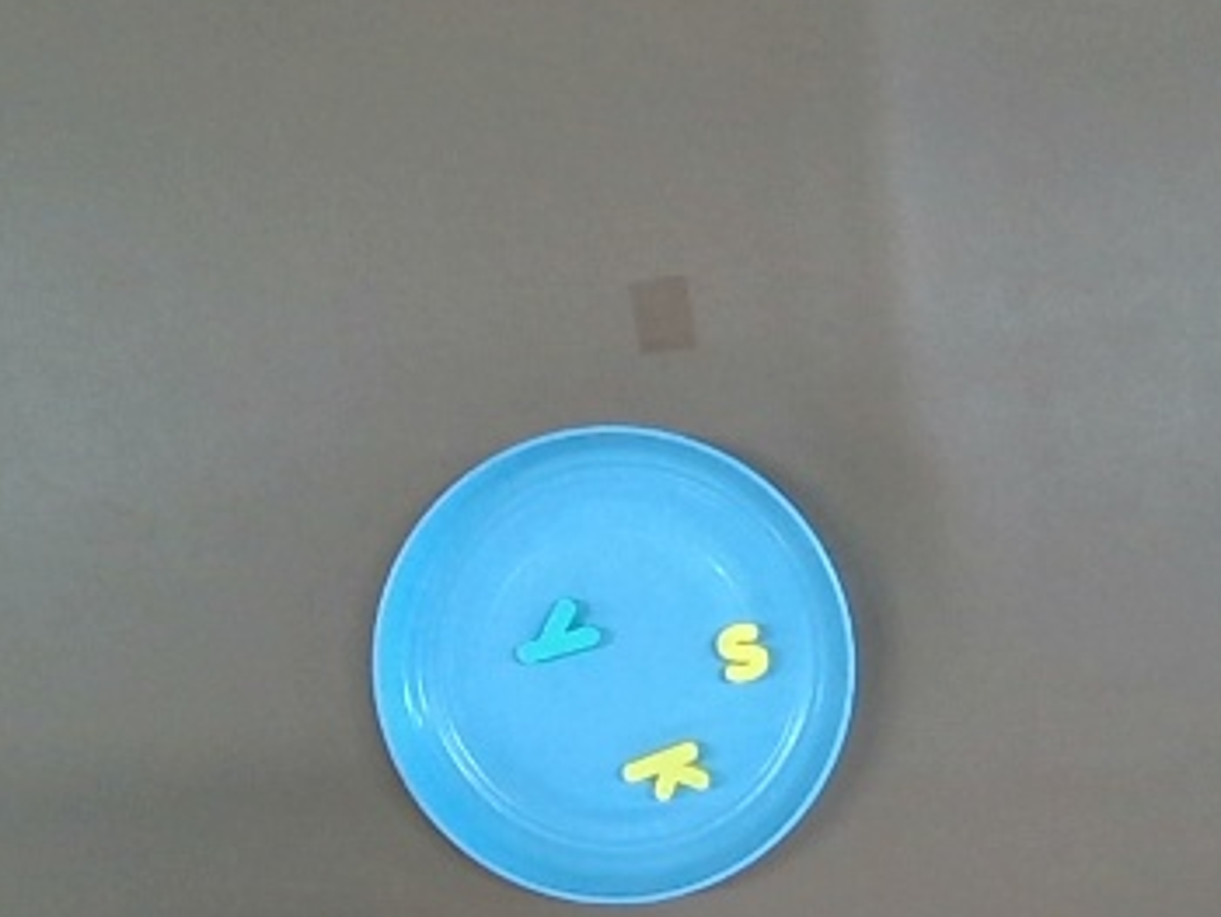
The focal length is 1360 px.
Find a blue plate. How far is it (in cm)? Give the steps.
Location: (465, 772)
Endpoints: (371, 665), (856, 665)
Apparent size = 856 - 371 = 485 px
True size ~ 20.0 cm
Depth = focal length * true size / apparent size = 1360 * 20.0 / 485 = 56.1 cm
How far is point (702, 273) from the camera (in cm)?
56.4
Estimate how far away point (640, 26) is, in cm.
55.4
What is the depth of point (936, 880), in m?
0.590
